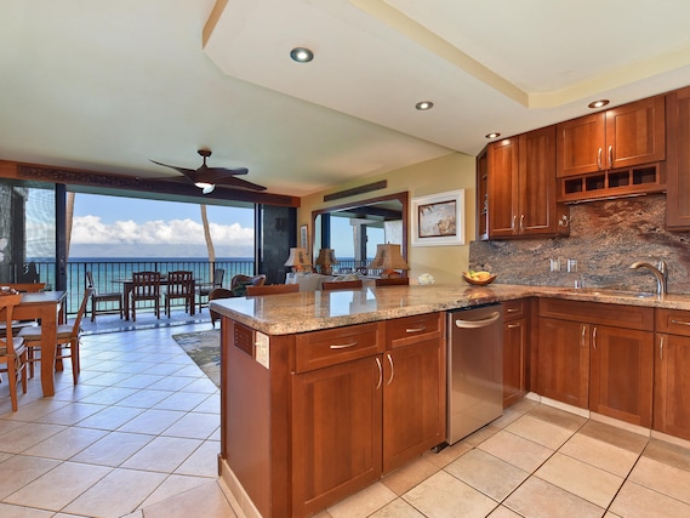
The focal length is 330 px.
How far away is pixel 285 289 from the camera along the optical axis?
2.59 meters

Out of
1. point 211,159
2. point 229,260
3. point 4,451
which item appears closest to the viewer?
point 4,451

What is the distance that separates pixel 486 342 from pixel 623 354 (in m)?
0.95

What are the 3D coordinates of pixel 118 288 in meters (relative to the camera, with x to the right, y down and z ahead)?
(-5.07, 0.65, 7.71)

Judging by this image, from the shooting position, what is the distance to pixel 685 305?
192cm

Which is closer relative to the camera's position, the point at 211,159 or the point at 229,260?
the point at 211,159

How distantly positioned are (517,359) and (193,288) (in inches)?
236

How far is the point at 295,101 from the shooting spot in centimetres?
287

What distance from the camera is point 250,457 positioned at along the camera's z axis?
1511mm

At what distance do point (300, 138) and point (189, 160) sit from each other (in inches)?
73.1

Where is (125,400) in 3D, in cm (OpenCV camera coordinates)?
(-182, 118, 286)

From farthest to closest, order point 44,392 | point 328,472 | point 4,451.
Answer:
point 44,392 > point 4,451 > point 328,472

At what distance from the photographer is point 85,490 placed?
176cm

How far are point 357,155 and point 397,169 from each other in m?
0.75

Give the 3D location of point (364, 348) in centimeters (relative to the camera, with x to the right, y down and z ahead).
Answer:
(10, 43, 158)

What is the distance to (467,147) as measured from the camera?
11.1ft

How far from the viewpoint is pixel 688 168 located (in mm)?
2125

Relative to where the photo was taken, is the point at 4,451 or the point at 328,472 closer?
the point at 328,472

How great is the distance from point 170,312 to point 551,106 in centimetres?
735

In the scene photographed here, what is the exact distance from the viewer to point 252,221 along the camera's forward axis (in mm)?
7305

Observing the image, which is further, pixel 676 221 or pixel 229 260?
pixel 229 260

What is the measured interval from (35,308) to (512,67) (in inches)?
164

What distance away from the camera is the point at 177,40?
206 centimetres
